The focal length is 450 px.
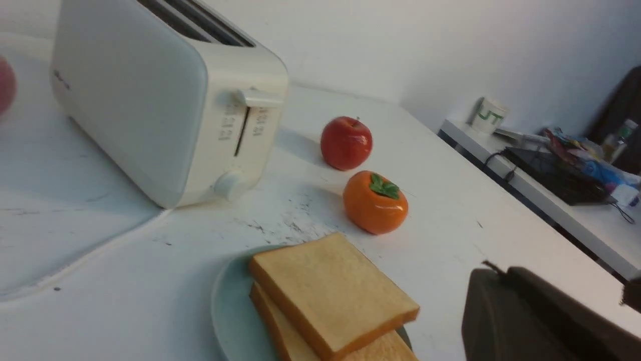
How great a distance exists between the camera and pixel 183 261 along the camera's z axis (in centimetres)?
40.5

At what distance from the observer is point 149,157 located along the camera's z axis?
0.417 m

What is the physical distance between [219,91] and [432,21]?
813 millimetres

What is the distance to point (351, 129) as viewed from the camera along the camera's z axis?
669 millimetres

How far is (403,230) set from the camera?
63.7cm

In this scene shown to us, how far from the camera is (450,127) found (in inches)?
51.28

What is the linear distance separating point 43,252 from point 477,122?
48.73 inches

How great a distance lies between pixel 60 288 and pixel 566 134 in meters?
1.745

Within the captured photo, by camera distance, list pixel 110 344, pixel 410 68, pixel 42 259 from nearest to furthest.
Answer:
pixel 110 344
pixel 42 259
pixel 410 68

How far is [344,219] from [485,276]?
482mm

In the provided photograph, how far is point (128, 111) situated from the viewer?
42.0cm

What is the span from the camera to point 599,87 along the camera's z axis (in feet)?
5.462

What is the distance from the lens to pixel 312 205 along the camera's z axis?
22.98 inches

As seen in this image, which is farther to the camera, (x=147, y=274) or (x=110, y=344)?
(x=147, y=274)

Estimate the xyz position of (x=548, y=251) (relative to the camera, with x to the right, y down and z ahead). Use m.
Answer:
(0.396, 0.116, 0.799)

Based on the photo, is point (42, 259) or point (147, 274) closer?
point (42, 259)

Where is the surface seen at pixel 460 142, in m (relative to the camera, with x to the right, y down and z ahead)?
(0.388, -0.123, 1.277)

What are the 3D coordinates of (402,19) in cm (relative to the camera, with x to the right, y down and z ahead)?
(17.7, -37.0, 100.7)

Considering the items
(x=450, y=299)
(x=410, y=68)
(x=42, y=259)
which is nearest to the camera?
(x=42, y=259)

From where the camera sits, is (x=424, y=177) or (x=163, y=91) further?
(x=424, y=177)

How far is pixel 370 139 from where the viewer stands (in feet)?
2.253

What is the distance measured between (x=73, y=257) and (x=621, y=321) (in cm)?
75.0

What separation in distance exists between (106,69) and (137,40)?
2.07 inches
